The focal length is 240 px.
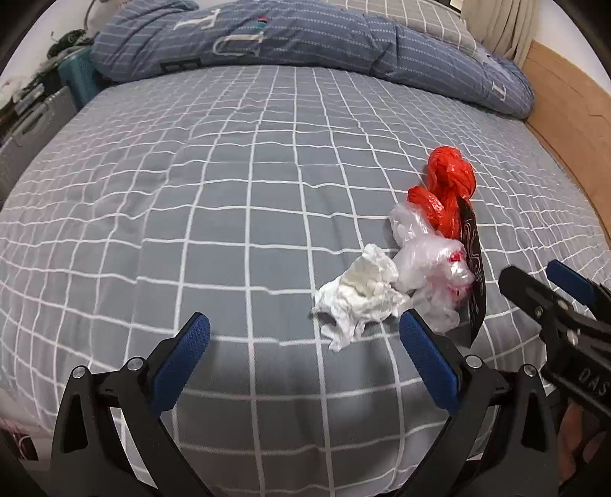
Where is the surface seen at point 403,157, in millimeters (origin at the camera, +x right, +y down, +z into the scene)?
(130, -122, 271)

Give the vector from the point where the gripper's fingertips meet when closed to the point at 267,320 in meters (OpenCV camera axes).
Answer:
(-0.023, 0.010, 0.017)

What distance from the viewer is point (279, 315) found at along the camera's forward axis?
151mm

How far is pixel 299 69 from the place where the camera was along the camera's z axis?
1.671 ft

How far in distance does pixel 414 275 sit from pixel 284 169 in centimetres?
16.4

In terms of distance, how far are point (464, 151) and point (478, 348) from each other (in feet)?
1.192

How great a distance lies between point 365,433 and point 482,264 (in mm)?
133

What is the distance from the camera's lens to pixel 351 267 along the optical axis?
14.6 cm

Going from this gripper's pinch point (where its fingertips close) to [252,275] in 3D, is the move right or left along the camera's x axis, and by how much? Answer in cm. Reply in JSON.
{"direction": "left", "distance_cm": 3.6}

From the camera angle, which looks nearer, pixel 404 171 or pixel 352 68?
pixel 404 171

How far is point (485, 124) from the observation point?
50.9 centimetres

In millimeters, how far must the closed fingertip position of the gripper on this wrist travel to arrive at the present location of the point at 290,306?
28

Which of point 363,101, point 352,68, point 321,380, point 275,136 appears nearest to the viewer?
point 321,380

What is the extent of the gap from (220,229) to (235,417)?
0.137m

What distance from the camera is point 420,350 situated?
0.086 m

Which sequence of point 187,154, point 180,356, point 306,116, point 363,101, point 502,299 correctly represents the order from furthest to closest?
point 363,101 > point 306,116 > point 187,154 > point 502,299 > point 180,356

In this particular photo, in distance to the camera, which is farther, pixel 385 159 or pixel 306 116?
pixel 306 116

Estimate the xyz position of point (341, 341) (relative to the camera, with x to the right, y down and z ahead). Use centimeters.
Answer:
(2.5, 5.9, 14.4)

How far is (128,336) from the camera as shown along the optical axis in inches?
4.79

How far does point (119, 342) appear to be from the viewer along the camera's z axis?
118 mm

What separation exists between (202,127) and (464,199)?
1.103 feet

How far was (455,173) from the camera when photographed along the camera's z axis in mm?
179

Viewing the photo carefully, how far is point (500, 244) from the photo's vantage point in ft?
0.686

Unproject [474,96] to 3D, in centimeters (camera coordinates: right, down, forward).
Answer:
(64.7, -58.2, 56.1)

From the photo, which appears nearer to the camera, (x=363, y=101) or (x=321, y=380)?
(x=321, y=380)

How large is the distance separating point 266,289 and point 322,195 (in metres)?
0.107

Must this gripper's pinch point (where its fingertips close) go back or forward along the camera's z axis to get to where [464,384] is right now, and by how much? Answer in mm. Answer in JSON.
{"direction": "back", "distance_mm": 74}
